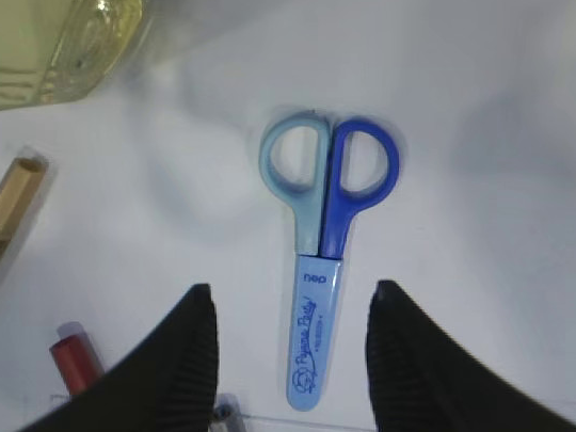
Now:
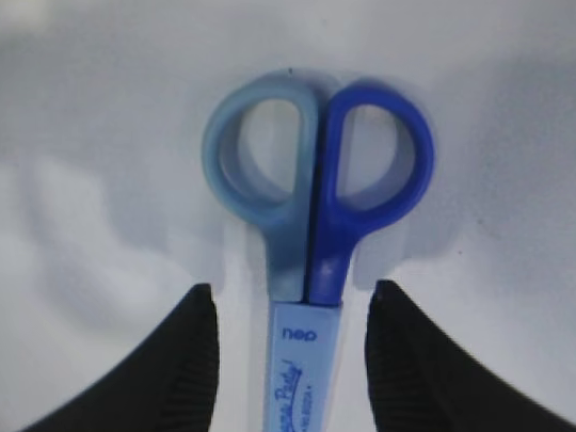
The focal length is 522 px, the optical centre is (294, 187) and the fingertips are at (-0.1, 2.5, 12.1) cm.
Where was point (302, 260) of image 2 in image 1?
[318, 228]
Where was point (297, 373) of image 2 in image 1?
[312, 306]
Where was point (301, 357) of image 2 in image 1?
[315, 295]
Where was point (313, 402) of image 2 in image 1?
[323, 328]
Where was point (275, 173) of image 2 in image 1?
[302, 173]
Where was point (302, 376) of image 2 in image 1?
[316, 308]
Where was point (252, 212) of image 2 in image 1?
[287, 196]
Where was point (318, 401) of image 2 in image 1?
[327, 328]
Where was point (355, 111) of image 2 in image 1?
[352, 134]
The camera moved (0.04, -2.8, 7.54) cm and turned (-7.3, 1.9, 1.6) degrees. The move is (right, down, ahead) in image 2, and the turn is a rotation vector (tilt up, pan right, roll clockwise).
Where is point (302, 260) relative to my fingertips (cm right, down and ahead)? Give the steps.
Same point in image 1: (318, 228)
Lens distortion: small
Corrected for the turn = (318, 228) rotated by (7.3, -1.9, -1.6) degrees = (301, 161)
Disparity in y = 161 − 260 = -99 px
Pixels from centre = 161 − 187 = -26 px
Depth = (focal length × move down − pixels from centre × move ahead) / disparity = (522 × (-2.8) − (-26) × 7.54) / (-99) = (-1461.6 − (-196.04)) / (-99) = -1265.56 / (-99) = 12.8 cm
Right of the camera = (x − centre x) × depth / focal length = (302 − 294) × 12.8 / 522 = 0.2 cm
Down from the camera = (y − centre y) × depth / focal length = (260 − 187) × 12.8 / 522 = 1.8 cm
Offset = (right, down, depth) − fingertips = (0.2, 1.8, 12.8) − (-0.1, 2.5, 12.1) = (0.3, -0.7, 0.7) cm
If I closed now, would that point be between the fingertips? maybe
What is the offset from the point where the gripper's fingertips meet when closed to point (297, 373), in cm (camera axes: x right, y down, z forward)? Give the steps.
Same point in image 1: (312, 306)
Lens distortion: small
Corrected for the turn = (312, 306) rotated by (7.3, -1.9, -1.6) degrees = (297, 237)
Disparity in y = 237 − 373 = -136 px
Pixels from centre = 237 − 187 = 50 px
Depth = (focal length × move down − pixels from centre × move ahead) / disparity = (522 × (-2.8) − 50 × 7.54) / (-136) = (-1461.6 − 377) / (-136) = -1838.6 / (-136) = 13.5 cm
Right of the camera = (x − centre x) × depth / focal length = (297 − 294) × 13.5 / 522 = 0.1 cm
Down from the camera = (y − centre y) × depth / focal length = (373 − 187) × 13.5 / 522 = 4.8 cm
Offset = (right, down, depth) − fingertips = (0.1, 4.8, 13.5) − (-0.1, 2.5, 12.1) = (0.2, 2.3, 1.4) cm
If I closed now, would that point be between the fingertips? no
